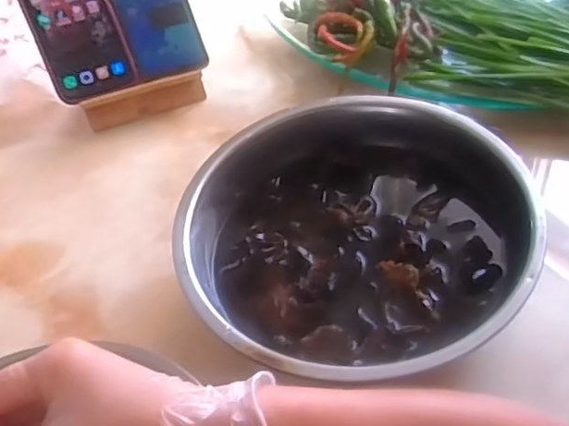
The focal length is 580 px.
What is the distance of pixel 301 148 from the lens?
1.659ft

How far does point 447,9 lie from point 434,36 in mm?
44

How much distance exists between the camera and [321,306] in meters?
0.419

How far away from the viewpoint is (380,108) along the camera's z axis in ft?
1.605

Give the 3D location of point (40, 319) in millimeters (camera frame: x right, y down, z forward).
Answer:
(-197, 87, 502)

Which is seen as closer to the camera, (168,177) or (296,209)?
(296,209)

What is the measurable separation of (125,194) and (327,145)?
203 mm

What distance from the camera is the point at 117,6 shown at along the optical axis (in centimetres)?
63.6

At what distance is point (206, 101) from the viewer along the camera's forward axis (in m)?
0.679

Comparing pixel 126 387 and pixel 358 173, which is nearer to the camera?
pixel 126 387

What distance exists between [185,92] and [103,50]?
0.089m

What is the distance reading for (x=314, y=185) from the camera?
50.1 cm

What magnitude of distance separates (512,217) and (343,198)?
0.148 metres

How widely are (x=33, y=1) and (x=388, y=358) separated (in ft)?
1.629

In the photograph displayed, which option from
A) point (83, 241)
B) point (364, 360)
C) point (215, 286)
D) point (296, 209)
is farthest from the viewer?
point (83, 241)

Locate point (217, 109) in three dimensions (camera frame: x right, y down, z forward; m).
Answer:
(-0.072, -0.115, 0.669)

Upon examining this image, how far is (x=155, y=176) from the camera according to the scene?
58.9cm

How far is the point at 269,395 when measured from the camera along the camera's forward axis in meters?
0.292

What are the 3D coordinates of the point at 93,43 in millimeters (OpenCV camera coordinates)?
(-191, -172, 632)

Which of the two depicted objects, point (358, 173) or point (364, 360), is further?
point (358, 173)

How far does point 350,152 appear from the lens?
0.515 m

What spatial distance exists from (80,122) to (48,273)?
0.673ft

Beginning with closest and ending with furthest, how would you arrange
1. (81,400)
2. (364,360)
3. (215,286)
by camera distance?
(81,400) → (364,360) → (215,286)
